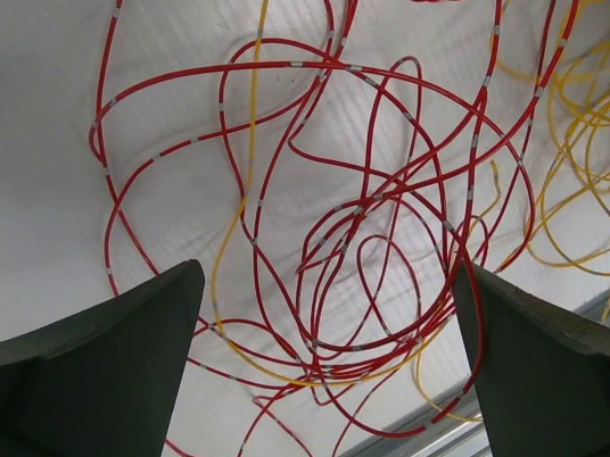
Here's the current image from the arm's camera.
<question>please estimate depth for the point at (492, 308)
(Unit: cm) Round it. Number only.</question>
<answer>11</answer>
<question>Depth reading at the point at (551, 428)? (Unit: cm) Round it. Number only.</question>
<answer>8</answer>
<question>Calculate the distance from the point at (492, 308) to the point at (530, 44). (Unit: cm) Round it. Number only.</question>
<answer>12</answer>
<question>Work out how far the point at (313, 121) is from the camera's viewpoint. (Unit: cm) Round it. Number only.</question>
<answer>17</answer>
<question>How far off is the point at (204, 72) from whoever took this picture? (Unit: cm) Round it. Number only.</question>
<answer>15</answer>
